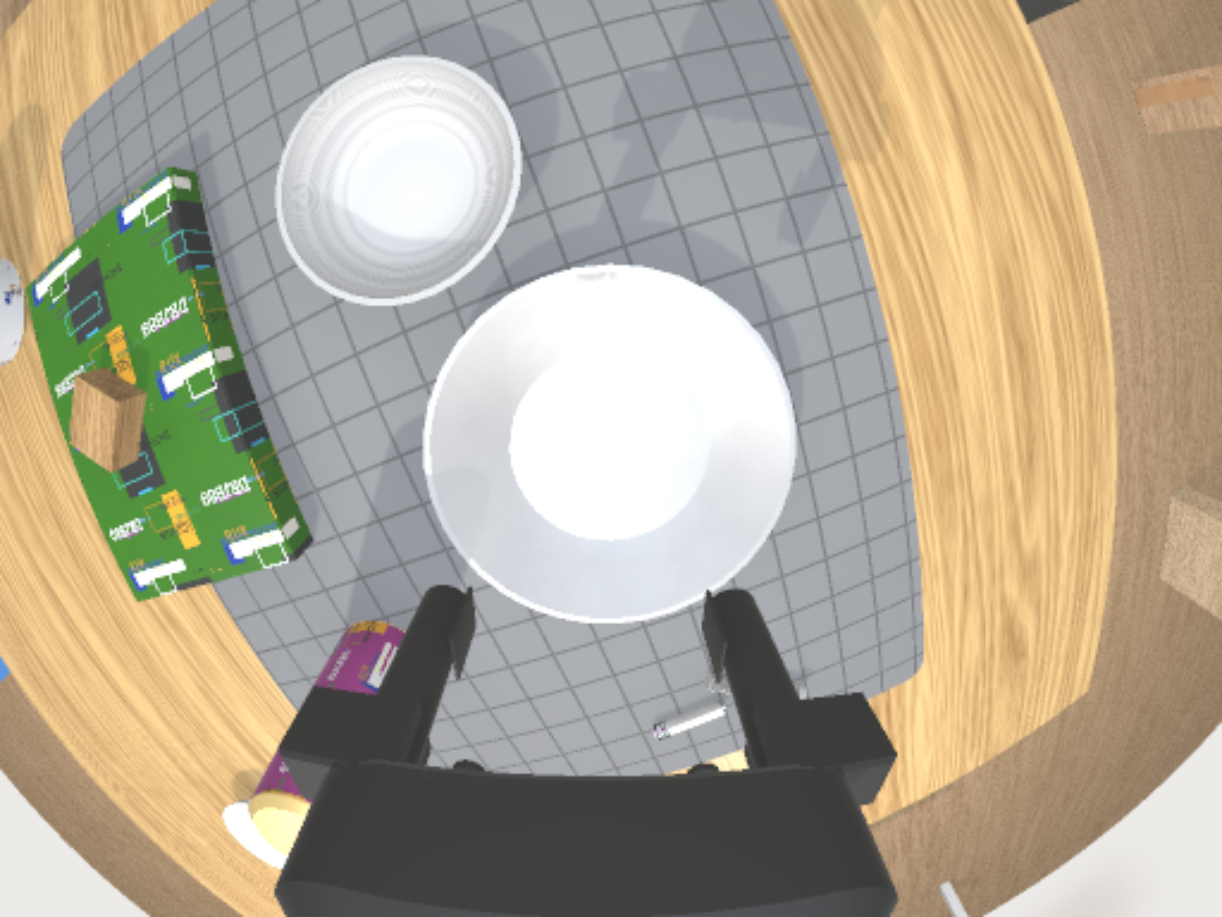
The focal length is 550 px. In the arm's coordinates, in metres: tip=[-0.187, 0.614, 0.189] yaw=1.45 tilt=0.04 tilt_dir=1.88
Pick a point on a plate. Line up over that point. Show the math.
Plate: at (609, 442)
Where the gripper would land: (583, 469)
Error right in the picture ≈ 0.012 m
Error up in the picture ≈ 0.012 m
Picture right, in the arm's axes = (cos(yaw), sin(yaw)) = (cos(1.45), sin(1.45)) = (0.121, 0.993)
Picture up, in the arm's axes = (-sin(yaw), cos(yaw)) = (-0.993, 0.121)
Move = error right × picture right + error up × picture up = 0.012 × (0.121, 0.993) + 0.012 × (-0.993, 0.121) = (-0.010, 0.013) m
New position = tip + move = (-0.187, 0.614) + (-0.010, 0.013) = (-0.197, 0.627) m
Distance to move = √((-0.010)² + 0.013²) = 0.016 m
Lined up before moving (within 0.02 m)? 0.016 < 0.02, so yes
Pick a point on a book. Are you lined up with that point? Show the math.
Book: at (196, 397)
Where the gripper would land: (583, 469)
Error right in the picture ≈ -0.189 m
Error up in the picture ≈ 0.041 m
Picture right, in the arm's axes = (cos(yaw), sin(yaw)) = (cos(1.45), sin(1.45)) = (0.121, 0.993)
Picture up, in the arm's axes = (-sin(yaw), cos(yaw)) = (-0.993, 0.121)
Move = error right × picture right + error up × picture up = -0.189 × (0.121, 0.993) + 0.041 × (-0.993, 0.121) = (-0.064, -0.183) m
New position = tip + move = (-0.187, 0.614) + (-0.064, -0.183) = (-0.251, 0.431) m
Distance to move = √((-0.064)² + (-0.183)²) = 0.194 m
Lined up (within 0.02 m)? 0.194 ≥ 0.02, so no
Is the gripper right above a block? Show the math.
Block: at (106, 419)
Where the gripper would land: (583, 469)
Error right in the picture ≈ -0.238 m
Error up in the picture ≈ 0.038 m
Picture right, in the arm's axes = (cos(yaw), sin(yaw)) = (cos(1.45), sin(1.45)) = (0.121, 0.993)
Picture up, in the arm's axes = (-sin(yaw), cos(yaw)) = (-0.993, 0.121)
Move = error right × picture right + error up × picture up = -0.238 × (0.121, 0.993) + 0.038 × (-0.993, 0.121) = (-0.067, -0.232) m
New position = tip + move = (-0.187, 0.614) + (-0.067, -0.232) = (-0.254, 0.382) m
Distance to move = √((-0.067)² + (-0.232)²) = 0.241 m
Lined up (within 0.02 m)? 0.241 ≥ 0.02, so no
